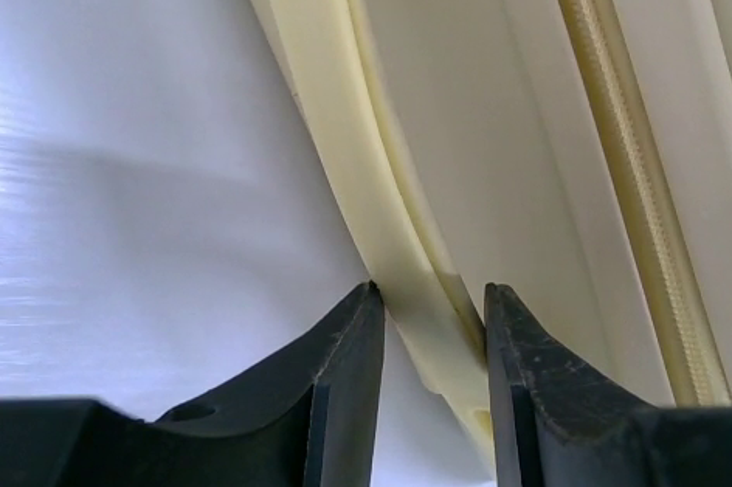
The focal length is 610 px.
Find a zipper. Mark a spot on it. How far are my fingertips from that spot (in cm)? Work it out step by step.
Where the fingertips would meet: at (433, 295), depth ≈ 14.9 cm
Zipper: at (608, 112), depth ≈ 15.8 cm
Forward = object depth - fingertip depth = 15.8 - 14.9 = 0.9 cm
Right of the fingertips ≈ 4.5 cm
Down from the fingertips ≈ -4.7 cm
Total distance = sqrt(forward^2 + right^2 + down^2) = sqrt(0.9^2 + 4.5^2 + (-4.7)^2) = 6.6 cm
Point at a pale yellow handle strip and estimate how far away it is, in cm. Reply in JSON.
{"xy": [362, 174], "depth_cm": 13.1}
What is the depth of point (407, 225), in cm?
13.5
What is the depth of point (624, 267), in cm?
17.1
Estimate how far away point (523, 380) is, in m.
0.086
